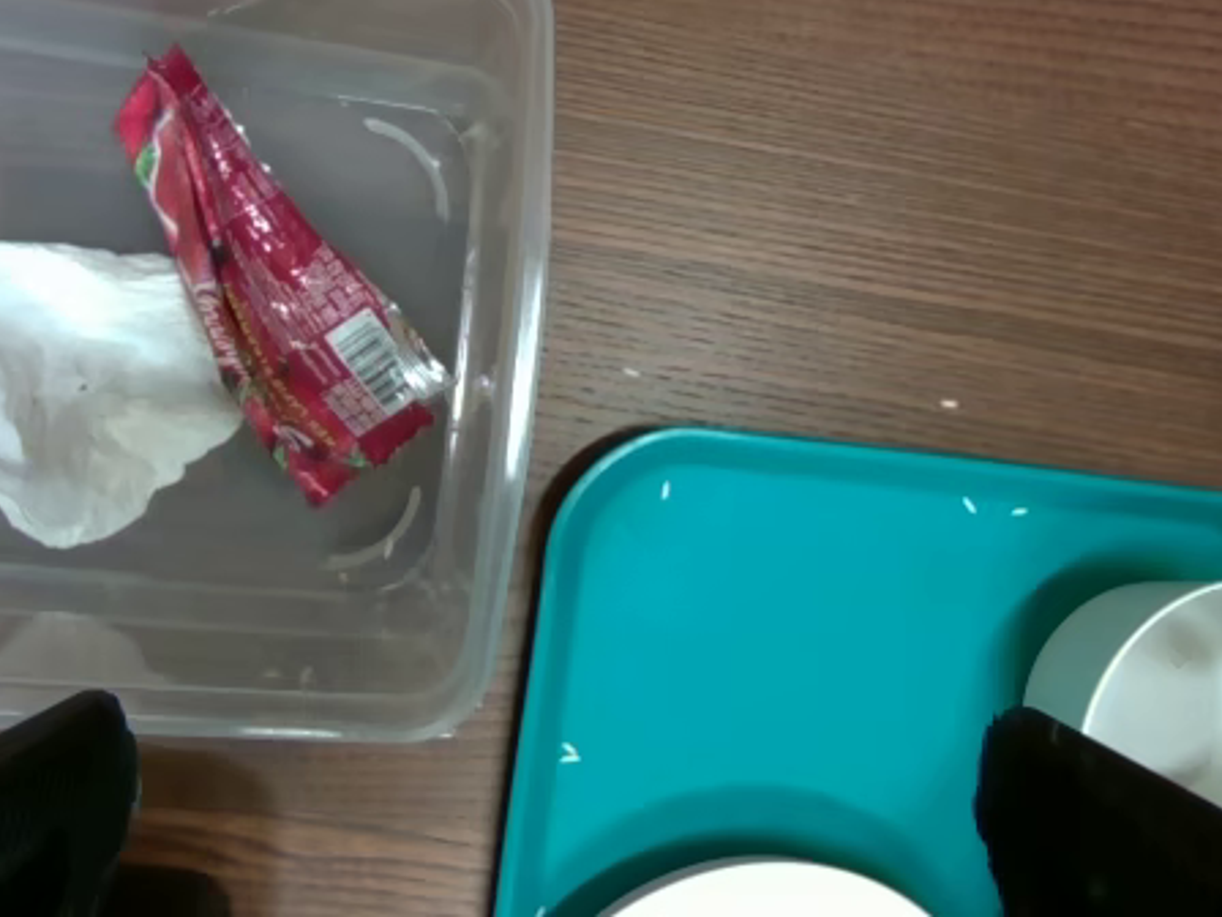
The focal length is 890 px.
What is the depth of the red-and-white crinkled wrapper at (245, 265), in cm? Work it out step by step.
Actual size ≈ 13.3 cm
Edge pixels: (123, 107), (391, 454)
Size in the image = √((391 - 123)² + (454 - 107)²) = 438 px
Distance = focal length · actual size / size in the image = 890 · 13.3 / 438 = 27.0 cm
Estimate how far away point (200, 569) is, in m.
0.293
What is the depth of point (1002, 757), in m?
0.091
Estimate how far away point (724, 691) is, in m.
0.317
